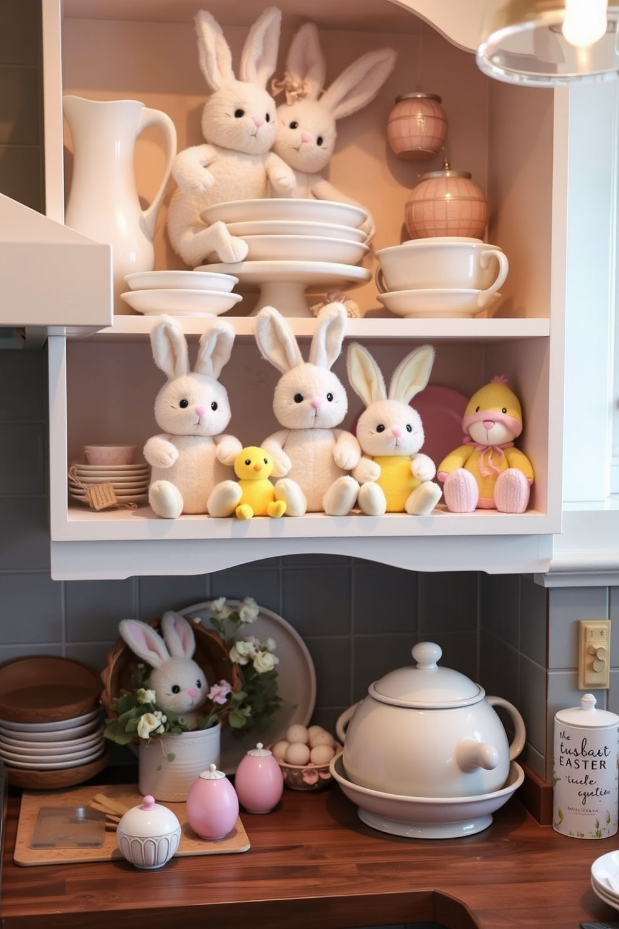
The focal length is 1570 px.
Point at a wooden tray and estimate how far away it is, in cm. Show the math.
Position in the image: (110, 836)
Edges: (19, 825), (247, 836)
Span in the image = √((247 - 19)² + (836 - 825)²) = 228 px
Real span ≈ 29.9 cm
Depth = focal length · real span / span in the image = 1570 · 29.9 / 228 = 205.9 cm
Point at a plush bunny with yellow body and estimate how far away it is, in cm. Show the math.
Position in the image: (392, 436)
Edges: (363, 346), (400, 512)
Span in the image = √((400 - 363)² + (512 - 346)²) = 170 px
Real span ≈ 22.3 cm
Depth = focal length · real span / span in the image = 1570 · 22.3 / 170 = 205.9 cm
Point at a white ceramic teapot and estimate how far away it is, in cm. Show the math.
Position in the image: (428, 733)
Edges: (336, 725), (523, 740)
Span in the image = √((523 - 336)² + (740 - 725)²) = 188 px
Real span ≈ 24.7 cm
Depth = focal length · real span / span in the image = 1570 · 24.7 / 188 = 206.3 cm
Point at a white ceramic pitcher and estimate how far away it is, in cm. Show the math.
Position in the image: (114, 180)
Edges: (107, 100), (127, 312)
Span in the image = √((127 - 107)² + (312 - 100)²) = 213 px
Real span ≈ 28.3 cm
Depth = focal length · real span / span in the image = 1570 · 28.3 / 213 = 208.6 cm
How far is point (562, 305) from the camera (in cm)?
204.0
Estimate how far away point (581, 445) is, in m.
2.124
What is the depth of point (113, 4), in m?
2.138
